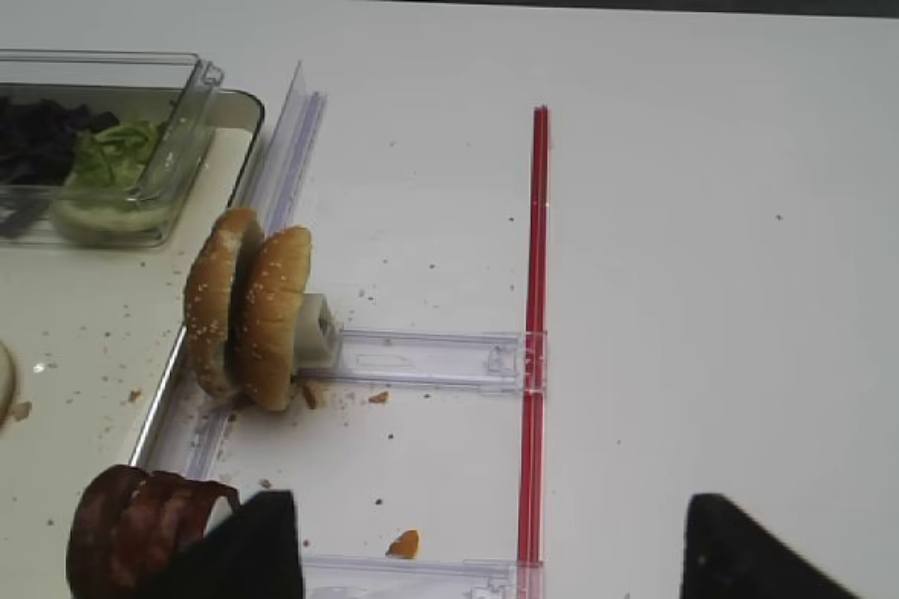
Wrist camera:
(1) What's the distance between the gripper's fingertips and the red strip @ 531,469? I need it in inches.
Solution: 10.1 inches
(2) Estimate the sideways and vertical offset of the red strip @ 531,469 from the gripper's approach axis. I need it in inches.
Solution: 0.8 inches right / 4.8 inches down
